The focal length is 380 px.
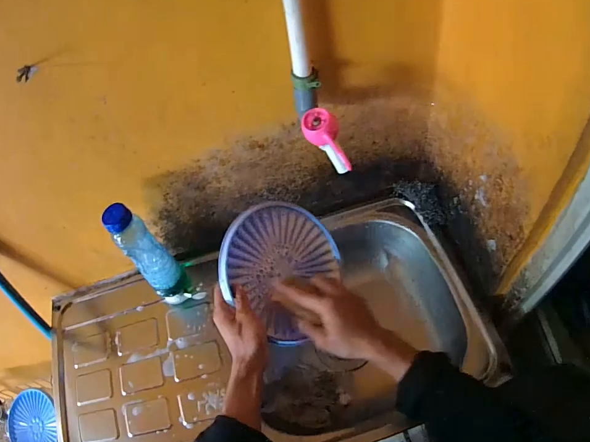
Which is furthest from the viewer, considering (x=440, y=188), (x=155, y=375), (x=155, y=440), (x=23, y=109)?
(x=440, y=188)

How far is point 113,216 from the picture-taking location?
0.470 meters

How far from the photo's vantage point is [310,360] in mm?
633

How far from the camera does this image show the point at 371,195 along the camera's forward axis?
27.21 inches

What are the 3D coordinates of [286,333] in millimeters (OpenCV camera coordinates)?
(-11, 155, 510)

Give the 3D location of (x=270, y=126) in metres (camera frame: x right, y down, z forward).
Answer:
(-0.032, -0.131, 0.516)

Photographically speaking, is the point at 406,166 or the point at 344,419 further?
the point at 406,166

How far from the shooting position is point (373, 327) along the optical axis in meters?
0.434

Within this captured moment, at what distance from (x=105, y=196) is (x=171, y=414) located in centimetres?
34.3

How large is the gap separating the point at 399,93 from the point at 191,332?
0.498m

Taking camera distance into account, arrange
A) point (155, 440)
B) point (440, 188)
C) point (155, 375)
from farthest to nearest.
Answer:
point (440, 188), point (155, 375), point (155, 440)

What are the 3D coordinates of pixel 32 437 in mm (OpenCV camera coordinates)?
(-640, 516, 652)

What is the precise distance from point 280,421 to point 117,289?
1.298ft

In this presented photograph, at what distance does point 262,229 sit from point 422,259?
0.306 m

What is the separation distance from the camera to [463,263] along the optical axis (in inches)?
23.23

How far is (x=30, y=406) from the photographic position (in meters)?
0.693

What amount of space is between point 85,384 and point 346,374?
458 millimetres

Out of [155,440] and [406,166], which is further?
[406,166]

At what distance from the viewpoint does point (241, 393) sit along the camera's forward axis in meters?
0.408

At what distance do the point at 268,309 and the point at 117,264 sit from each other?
31.8 cm

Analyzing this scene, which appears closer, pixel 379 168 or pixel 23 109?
pixel 23 109

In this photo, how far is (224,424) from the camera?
383mm

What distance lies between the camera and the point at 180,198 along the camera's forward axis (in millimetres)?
563
